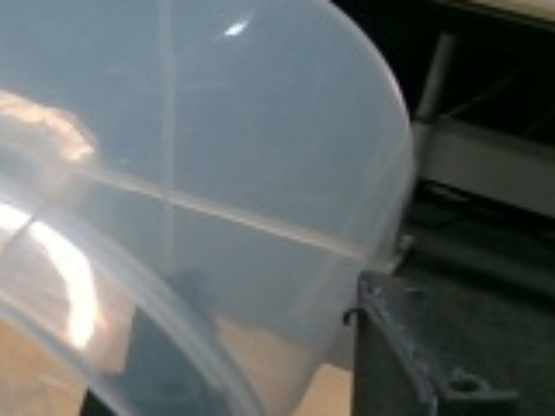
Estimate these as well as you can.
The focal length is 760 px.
d(the spot at 397,327, the spot at 407,390) (mm) = 11
the spot at 407,390 distance from viewpoint (mm) = 80
the spot at 463,109 observed depth (mm) = 1863
the spot at 147,390 distance from viewpoint (mm) = 75
est. distance the spot at 147,390 to the spot at 525,46 (mm) = 1061
the spot at 438,78 or the spot at 397,327 farther away = spot at 438,78
est. distance the spot at 438,78 to the spot at 463,109 (mm) = 289
